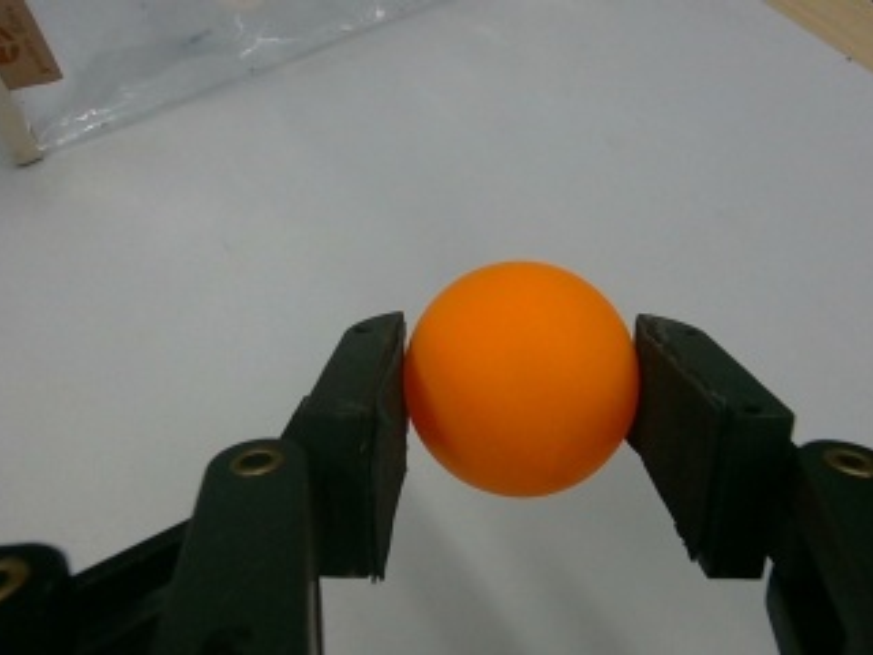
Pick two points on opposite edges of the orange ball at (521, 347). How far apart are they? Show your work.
True span ≈ 3.4 cm
Edges: (521, 263), (521, 495)
Span in the image = 495 - 263 = 232 px
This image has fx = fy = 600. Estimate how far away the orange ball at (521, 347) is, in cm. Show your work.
Distance = focal length * true span / span in the image = 600 * 3.4 / 232 = 8.8 cm
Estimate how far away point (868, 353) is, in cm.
21.1
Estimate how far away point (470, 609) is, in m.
0.162
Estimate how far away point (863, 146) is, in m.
0.264
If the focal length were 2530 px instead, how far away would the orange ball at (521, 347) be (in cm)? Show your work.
Distance = focal length * true span / span in the image = 2530 * 3.4 / 232 = 37.1 cm
